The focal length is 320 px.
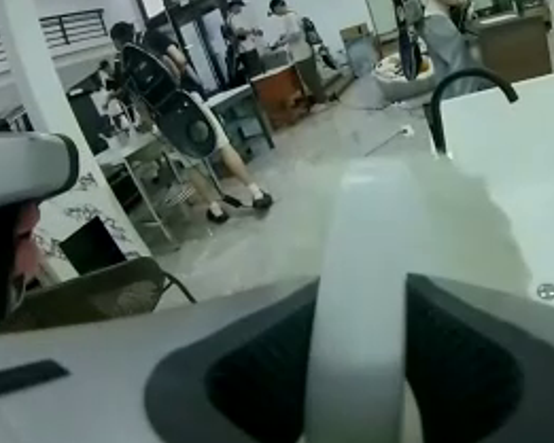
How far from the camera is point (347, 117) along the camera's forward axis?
11.455 feet

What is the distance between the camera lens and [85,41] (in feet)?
25.33

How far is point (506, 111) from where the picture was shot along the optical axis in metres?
1.04

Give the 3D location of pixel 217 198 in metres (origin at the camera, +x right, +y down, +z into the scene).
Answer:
(-0.484, -0.180, 2.709)

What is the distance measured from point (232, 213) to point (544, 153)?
6.964 ft

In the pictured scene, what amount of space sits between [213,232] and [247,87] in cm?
170.2

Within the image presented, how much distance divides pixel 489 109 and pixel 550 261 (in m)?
0.67

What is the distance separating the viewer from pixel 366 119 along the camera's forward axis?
10.445 ft

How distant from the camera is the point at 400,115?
2873 mm

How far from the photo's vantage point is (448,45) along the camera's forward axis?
1995mm

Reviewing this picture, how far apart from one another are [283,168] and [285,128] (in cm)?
140.0

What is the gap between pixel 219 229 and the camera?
7.976 ft

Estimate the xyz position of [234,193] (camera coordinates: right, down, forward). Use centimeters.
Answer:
(-37.1, -23.1, 288.7)

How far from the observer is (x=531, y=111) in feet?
3.22

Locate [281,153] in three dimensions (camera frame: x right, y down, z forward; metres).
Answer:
(0.031, -0.693, 3.336)

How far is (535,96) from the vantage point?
3.118 ft

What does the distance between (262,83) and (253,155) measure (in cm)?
105.8
